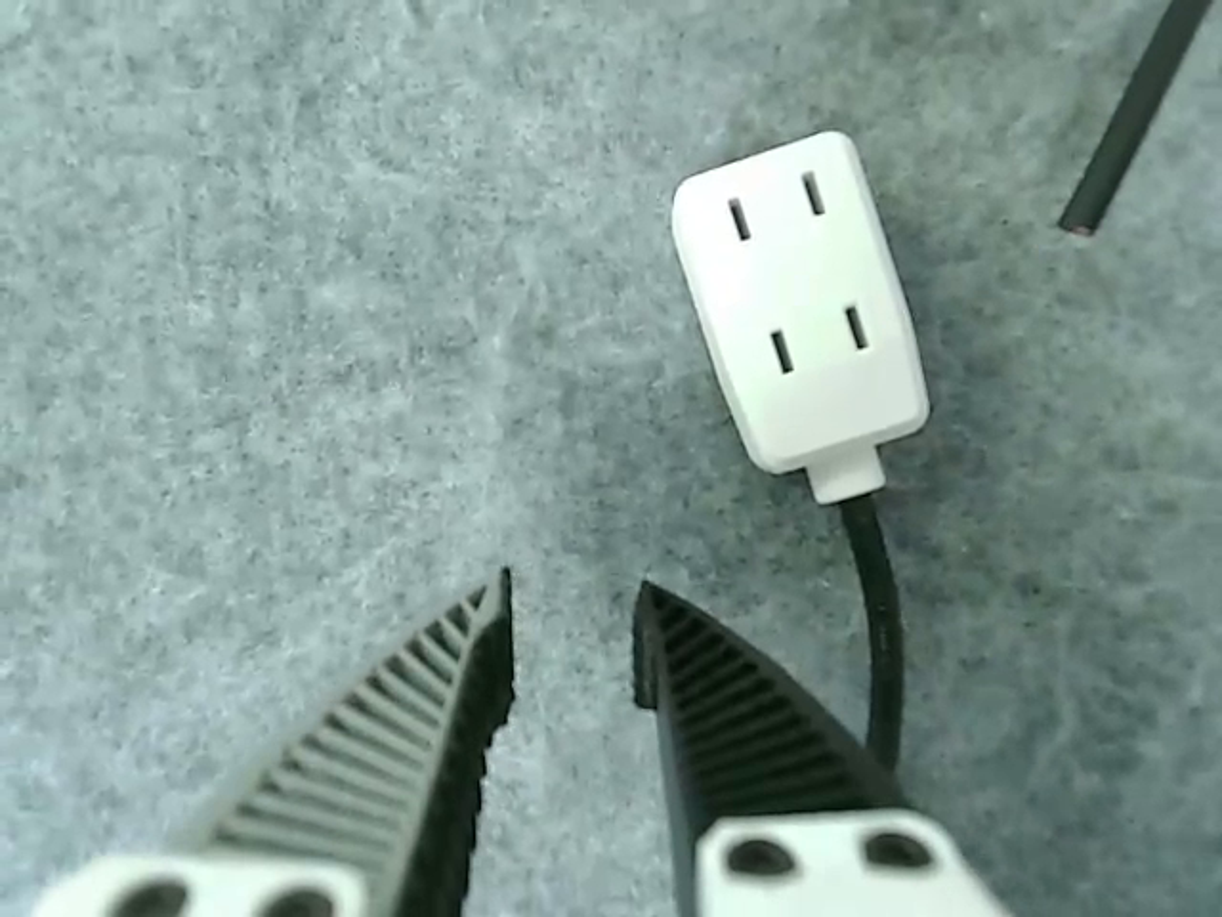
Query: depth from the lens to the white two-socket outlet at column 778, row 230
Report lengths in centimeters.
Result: I'd estimate 12.3 centimeters.
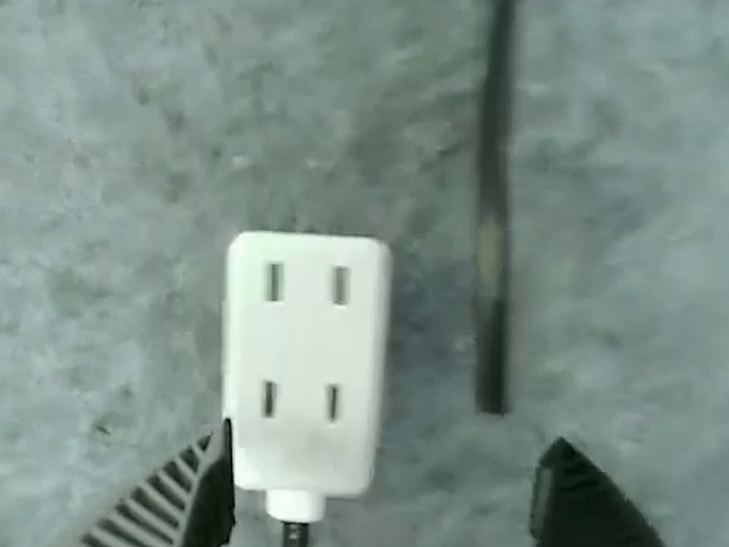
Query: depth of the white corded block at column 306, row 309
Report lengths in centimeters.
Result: I'd estimate 11.9 centimeters.
